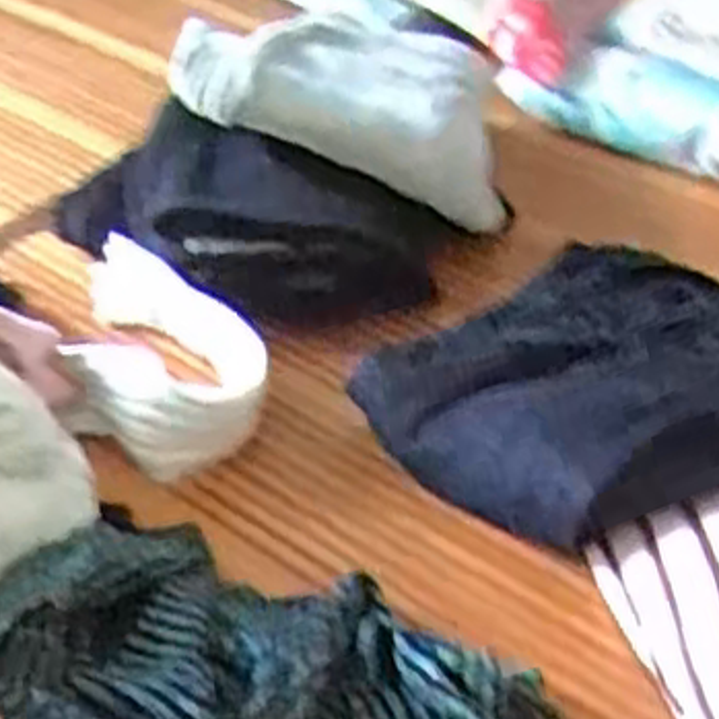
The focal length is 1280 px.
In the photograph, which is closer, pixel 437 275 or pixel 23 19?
pixel 437 275

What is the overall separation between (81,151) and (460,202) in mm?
333

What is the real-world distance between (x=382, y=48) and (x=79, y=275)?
322 mm

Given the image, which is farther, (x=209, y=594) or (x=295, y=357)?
(x=295, y=357)

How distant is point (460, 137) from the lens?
0.986 meters

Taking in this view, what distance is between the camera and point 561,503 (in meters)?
0.751

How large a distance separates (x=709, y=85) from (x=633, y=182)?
0.355ft

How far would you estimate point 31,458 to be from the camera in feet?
2.270

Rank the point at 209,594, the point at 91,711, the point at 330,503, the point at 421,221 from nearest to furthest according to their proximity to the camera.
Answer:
the point at 91,711
the point at 209,594
the point at 330,503
the point at 421,221

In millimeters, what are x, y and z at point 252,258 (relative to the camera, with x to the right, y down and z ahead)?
(-75, -70, 894)

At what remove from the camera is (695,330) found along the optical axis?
2.828 ft

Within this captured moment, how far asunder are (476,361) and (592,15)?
501 millimetres

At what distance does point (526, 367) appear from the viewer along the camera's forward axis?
31.91 inches

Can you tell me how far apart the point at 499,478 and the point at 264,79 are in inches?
14.88

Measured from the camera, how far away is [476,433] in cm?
78.1

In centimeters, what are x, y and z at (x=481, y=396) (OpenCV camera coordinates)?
(7.4, 2.2, 79.1)

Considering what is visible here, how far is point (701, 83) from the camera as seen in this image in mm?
1100

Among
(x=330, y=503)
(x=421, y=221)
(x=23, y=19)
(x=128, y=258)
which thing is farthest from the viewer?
(x=23, y=19)

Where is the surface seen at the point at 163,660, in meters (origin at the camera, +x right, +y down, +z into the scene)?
(-0.094, 0.144, 0.626)

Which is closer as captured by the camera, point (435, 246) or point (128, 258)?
point (128, 258)

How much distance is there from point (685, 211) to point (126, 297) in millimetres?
470

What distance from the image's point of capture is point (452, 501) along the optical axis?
0.773 m

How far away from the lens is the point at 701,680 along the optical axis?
0.635 metres
